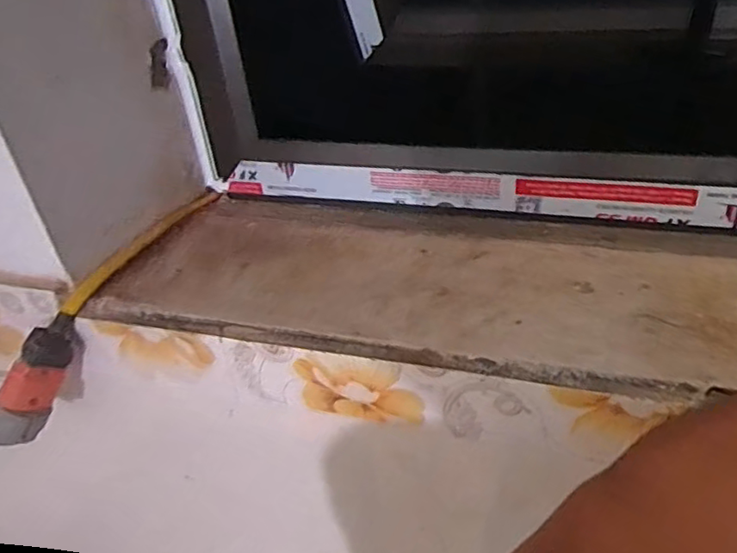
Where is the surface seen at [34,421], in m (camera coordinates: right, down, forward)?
(-0.221, 0.097, 0.424)

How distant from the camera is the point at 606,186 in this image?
17.37 inches

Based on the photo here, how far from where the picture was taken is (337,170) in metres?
0.51

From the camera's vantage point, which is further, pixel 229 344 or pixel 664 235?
pixel 664 235

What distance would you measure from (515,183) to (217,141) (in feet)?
0.85

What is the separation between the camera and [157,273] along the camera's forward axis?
0.46 meters

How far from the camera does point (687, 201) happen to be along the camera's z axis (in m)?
0.42

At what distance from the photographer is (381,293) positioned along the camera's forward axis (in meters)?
0.41

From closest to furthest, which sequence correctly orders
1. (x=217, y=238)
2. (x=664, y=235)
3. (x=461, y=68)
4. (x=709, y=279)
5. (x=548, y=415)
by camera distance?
(x=548, y=415) → (x=709, y=279) → (x=664, y=235) → (x=217, y=238) → (x=461, y=68)

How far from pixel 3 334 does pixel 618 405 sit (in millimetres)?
430

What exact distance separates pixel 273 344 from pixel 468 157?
0.699 ft

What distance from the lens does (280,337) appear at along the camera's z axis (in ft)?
1.24

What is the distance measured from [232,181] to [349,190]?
11.3cm

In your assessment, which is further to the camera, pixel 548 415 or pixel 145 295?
pixel 145 295

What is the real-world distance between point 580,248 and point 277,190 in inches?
10.41

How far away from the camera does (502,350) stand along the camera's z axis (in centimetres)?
34.4

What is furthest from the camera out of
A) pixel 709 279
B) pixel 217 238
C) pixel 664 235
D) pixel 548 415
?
pixel 217 238

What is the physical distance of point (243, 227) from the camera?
0.51 m

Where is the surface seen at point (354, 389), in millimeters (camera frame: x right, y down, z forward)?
(-8, 69, 372)

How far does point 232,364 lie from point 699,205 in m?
0.34

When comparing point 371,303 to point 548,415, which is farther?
point 371,303

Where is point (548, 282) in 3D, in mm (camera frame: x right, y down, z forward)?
(119, 4, 398)

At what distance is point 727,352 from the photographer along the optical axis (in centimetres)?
32.0
